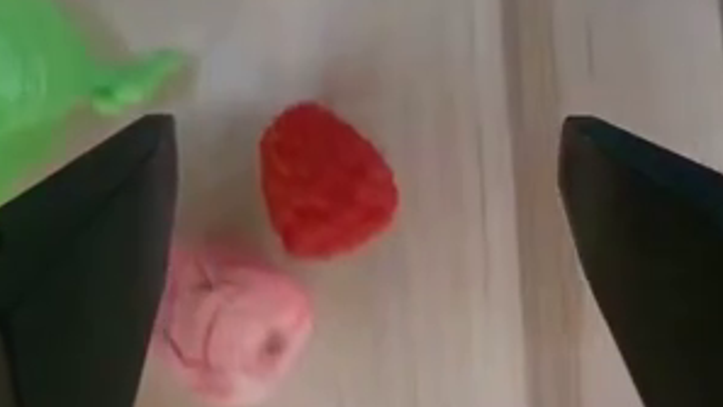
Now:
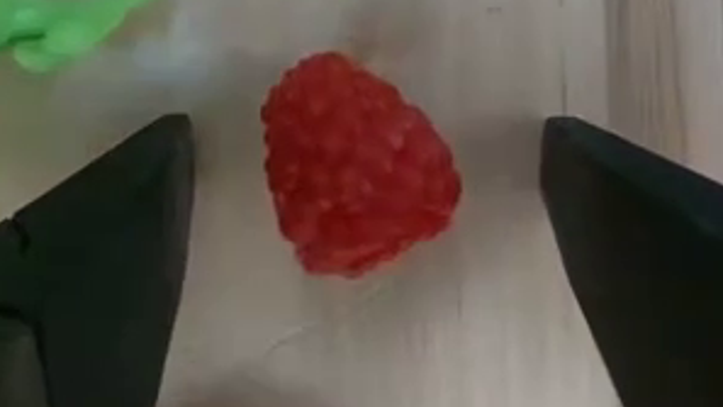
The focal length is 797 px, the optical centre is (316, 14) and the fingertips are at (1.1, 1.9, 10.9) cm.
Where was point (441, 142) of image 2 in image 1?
[385, 164]
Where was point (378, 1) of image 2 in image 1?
[340, 65]
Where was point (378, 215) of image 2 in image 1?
[341, 216]
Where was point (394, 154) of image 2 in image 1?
[350, 169]
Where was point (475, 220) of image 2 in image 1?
[416, 222]
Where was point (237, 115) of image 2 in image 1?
[243, 148]
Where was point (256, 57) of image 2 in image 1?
[256, 105]
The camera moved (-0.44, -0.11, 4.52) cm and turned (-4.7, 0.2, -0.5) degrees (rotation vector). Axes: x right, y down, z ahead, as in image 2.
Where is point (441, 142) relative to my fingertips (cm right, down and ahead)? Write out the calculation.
In image 1: (385, 164)
Lens distortion: small
Without the rotation = (385, 164) rotated by (4.7, -0.2, 0.5) degrees = (380, 98)
Shift in x = 380 − 441 = -61 px
Pixels from centre = 380 − 316 = 64 px
Depth = (focal length × move right − pixels from centre × move ahead) / shift = (797 × (-0.44) − 64 × 4.52) / (-61) = (-350.68 − 289.28) / (-61) = -639.96 / (-61) = 10.5 cm
Right of the camera = (x − centre x) × depth / focal length = (441 − 316) × 10.5 / 797 = 1.6 cm
Down from the camera = (y − centre y) × depth / focal length = (142 − 14) × 10.5 / 797 = 1.7 cm
From the fingertips = (right, down, depth) − fingertips = (1.6, 1.7, 10.5) − (1.1, 1.9, 10.9) = (0.5, -0.2, -0.4) cm
Would closing now pinch that exact spot? yes
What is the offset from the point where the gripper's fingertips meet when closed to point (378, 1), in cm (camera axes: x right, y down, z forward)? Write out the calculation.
In image 1: (340, 65)
Lens distortion: small
Without the rotation = (340, 65) rotated by (4.7, -0.2, 0.5) degrees = (337, 0)
Shift in x = 337 − 378 = -41 px
Pixels from centre = 337 − 316 = 21 px
Depth = (focal length × move right − pixels from centre × move ahead) / shift = (797 × (-0.44) − 21 × 4.52) / (-41) = (-350.68 − 94.92) / (-41) = -445.6 / (-41) = 10.9 cm
Right of the camera = (x − centre x) × depth / focal length = (378 − 316) × 10.9 / 797 = 0.8 cm
Down from the camera = (y − centre y) × depth / focal length = (1 − 14) × 10.9 / 797 = -0.2 cm
From the fingertips = (right, down, depth) − fingertips = (0.8, -0.2, 10.9) − (1.1, 1.9, 10.9) = (-0.3, -2.1, 0.0) cm
Would closing now pinch that exact spot? no
